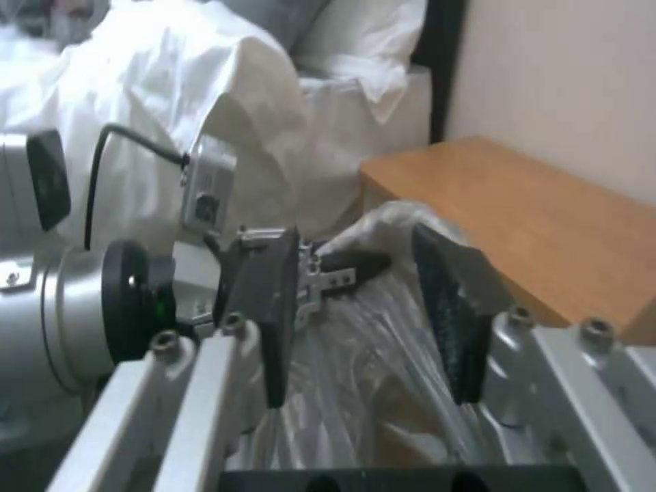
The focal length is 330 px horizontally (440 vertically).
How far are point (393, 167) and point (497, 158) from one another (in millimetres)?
206

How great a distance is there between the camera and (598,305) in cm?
33.2

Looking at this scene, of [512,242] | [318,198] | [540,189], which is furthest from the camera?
[318,198]

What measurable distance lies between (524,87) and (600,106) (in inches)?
5.26

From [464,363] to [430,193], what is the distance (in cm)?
44.8

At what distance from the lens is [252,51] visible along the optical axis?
0.39 metres

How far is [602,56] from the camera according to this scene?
53.2 centimetres

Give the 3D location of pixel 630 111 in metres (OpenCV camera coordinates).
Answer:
(0.473, -0.156, 0.517)

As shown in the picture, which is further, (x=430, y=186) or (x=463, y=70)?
(x=463, y=70)

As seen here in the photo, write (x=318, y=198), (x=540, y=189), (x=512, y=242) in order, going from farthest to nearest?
(x=318, y=198), (x=540, y=189), (x=512, y=242)

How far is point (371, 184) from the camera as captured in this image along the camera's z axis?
56.5 cm

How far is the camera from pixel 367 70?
2.128 feet

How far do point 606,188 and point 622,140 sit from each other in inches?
2.45

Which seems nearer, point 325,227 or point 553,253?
point 553,253

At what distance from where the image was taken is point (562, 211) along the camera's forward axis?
18.89 inches

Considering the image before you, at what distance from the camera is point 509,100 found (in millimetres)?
674

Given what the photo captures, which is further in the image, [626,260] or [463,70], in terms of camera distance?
[463,70]

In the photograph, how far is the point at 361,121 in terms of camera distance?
2.149ft

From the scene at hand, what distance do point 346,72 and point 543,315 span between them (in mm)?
482

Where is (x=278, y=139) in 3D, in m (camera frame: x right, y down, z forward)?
(-0.073, -0.113, 0.473)

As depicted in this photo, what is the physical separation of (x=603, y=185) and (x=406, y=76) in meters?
0.38

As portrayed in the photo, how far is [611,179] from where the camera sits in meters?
0.55

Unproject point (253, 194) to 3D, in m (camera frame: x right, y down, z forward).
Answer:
(-0.117, -0.058, 0.512)
